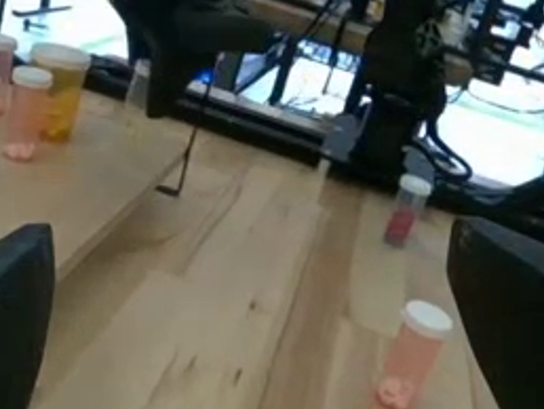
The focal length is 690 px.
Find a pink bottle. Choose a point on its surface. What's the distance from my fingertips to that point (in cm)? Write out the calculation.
Where the fingertips would meet: pixel (251, 253), depth ≈ 11.0 cm
Pink bottle: pixel (426, 325), depth ≈ 38.2 cm
Forward = object depth - fingertip depth = 38.2 - 11.0 = 27.2 cm
Right of the fingertips ≈ 12.4 cm
Down from the fingertips ≈ 8.8 cm
Total distance = √(forward² + right² + down²) = √(27.2² + 12.4² + 8.8²) = 31.2 cm
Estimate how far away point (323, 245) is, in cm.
57.4
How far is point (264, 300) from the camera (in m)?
0.472
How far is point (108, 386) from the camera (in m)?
0.353
